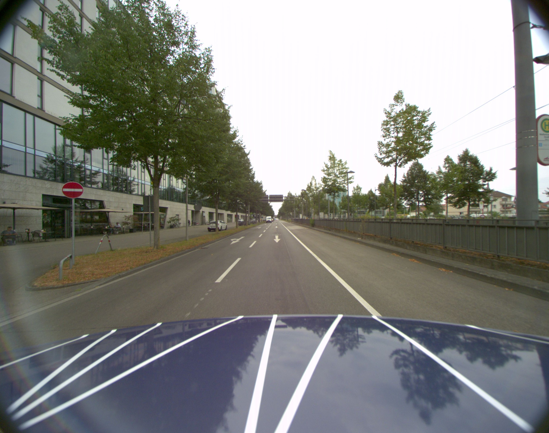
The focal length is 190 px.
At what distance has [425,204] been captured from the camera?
128 feet

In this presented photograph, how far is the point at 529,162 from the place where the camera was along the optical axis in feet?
14.1

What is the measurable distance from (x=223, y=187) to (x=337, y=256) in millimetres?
11563

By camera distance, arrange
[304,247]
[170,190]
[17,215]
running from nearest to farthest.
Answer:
1. [304,247]
2. [17,215]
3. [170,190]

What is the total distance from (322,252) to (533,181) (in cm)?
640

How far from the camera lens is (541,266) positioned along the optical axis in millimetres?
3815

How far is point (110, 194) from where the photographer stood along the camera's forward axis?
867 inches

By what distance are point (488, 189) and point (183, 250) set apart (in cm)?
3937

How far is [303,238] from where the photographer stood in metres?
15.3

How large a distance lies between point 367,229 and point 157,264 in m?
10.6

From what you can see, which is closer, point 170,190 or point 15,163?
point 15,163

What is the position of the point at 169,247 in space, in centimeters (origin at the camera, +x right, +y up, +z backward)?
(-639, -173, -1162)

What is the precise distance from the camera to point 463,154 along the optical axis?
28.6 metres

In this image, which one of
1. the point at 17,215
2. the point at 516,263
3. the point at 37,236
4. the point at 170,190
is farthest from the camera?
the point at 170,190

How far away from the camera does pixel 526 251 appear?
13.2 feet

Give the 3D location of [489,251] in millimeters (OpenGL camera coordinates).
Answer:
(5277, -798, -4752)

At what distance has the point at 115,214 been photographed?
22.7m

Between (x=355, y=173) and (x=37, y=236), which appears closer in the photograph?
(x=355, y=173)

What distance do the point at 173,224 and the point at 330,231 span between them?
2754cm

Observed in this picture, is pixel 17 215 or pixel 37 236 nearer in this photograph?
pixel 17 215

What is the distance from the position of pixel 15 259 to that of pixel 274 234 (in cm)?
1597

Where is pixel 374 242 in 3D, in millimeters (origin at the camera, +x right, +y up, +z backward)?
(5156, -1228, -10075)

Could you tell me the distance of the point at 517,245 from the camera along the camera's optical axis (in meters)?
4.18
